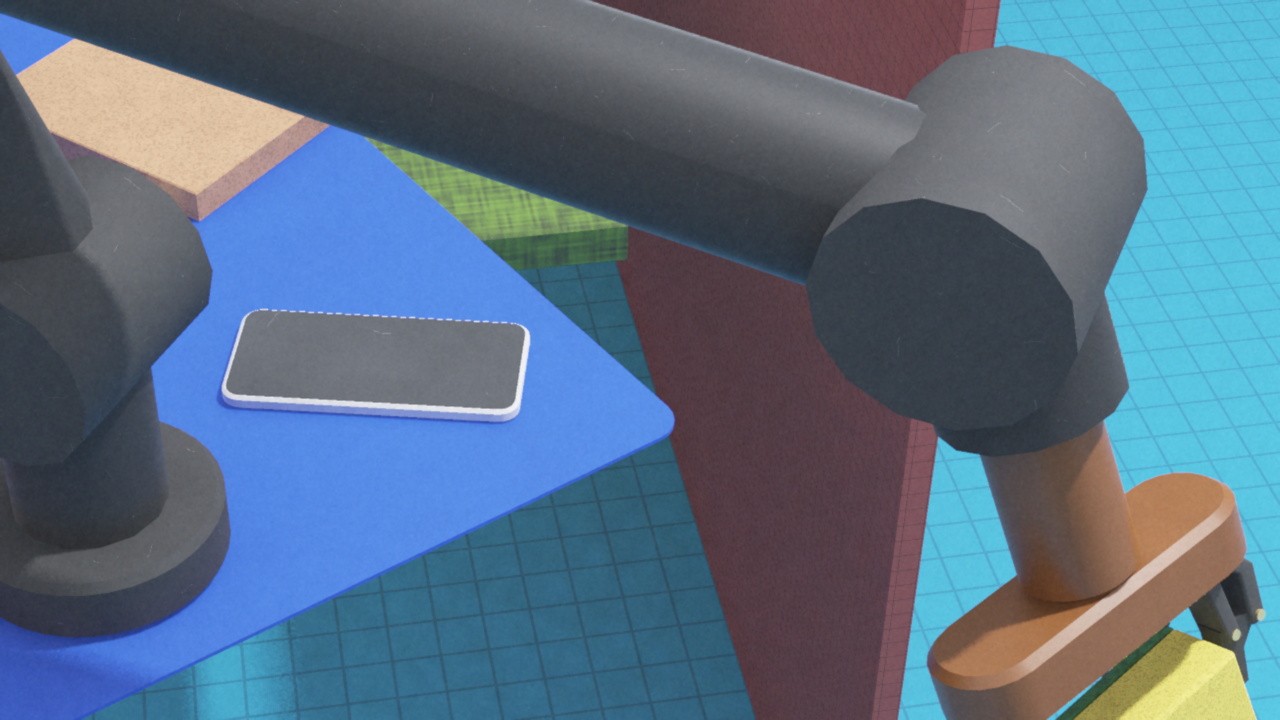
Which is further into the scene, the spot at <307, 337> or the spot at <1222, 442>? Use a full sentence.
Of the spot at <307, 337> and the spot at <1222, 442>, the camera is farther from the spot at <1222, 442>.
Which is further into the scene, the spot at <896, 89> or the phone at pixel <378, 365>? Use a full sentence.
Of the spot at <896, 89> and the phone at pixel <378, 365>, the camera is farther from the spot at <896, 89>.
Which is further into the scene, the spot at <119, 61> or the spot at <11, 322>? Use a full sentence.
Of the spot at <119, 61> and the spot at <11, 322>, the camera is farther from the spot at <119, 61>.
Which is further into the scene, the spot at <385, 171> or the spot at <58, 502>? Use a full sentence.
Of the spot at <385, 171> and the spot at <58, 502>, the camera is farther from the spot at <385, 171>.
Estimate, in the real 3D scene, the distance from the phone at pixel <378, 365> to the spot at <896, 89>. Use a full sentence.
distance from the phone at pixel <378, 365> to the spot at <896, 89> is roughly 1.3 ft
